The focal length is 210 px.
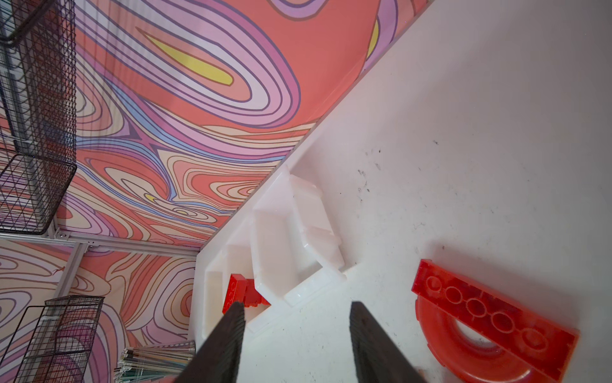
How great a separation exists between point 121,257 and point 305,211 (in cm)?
84.2

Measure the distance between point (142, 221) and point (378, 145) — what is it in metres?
0.786

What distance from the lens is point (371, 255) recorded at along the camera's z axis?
0.278 metres

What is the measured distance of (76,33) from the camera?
0.321 m

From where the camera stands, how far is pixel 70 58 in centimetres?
34.0

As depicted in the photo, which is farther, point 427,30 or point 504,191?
point 427,30

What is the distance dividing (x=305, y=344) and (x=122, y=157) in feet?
1.817

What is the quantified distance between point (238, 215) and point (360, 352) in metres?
0.610

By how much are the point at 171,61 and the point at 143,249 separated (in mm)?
733

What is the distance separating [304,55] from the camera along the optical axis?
37.3 centimetres

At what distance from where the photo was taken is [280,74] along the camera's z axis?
1.301ft

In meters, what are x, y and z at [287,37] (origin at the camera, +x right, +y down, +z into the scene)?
(-0.009, -0.235, 0.351)

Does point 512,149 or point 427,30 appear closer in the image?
point 512,149

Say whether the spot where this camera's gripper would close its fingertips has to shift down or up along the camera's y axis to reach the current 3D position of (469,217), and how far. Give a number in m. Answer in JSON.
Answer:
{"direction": "up", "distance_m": 0.027}

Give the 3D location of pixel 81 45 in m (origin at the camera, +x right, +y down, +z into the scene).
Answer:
(-0.331, -0.213, 0.334)

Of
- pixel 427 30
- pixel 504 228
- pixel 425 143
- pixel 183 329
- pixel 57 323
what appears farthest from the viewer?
pixel 183 329

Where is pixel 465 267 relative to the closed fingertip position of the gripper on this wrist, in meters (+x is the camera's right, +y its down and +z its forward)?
(0.163, 0.017, 0.106)

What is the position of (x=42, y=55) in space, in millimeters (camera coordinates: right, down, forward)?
(-372, -189, 316)

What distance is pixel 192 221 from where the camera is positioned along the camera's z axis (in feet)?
2.527

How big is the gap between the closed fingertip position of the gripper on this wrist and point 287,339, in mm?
325

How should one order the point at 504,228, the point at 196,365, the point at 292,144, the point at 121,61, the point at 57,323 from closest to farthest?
the point at 196,365
the point at 504,228
the point at 121,61
the point at 292,144
the point at 57,323

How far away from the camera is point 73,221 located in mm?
688

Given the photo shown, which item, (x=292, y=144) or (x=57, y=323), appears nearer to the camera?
(x=292, y=144)

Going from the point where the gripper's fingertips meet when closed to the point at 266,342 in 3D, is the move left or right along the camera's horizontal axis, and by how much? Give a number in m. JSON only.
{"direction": "left", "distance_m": 0.049}

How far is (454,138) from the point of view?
0.235 meters

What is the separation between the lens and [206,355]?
64 mm

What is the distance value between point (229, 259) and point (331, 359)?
0.855 ft
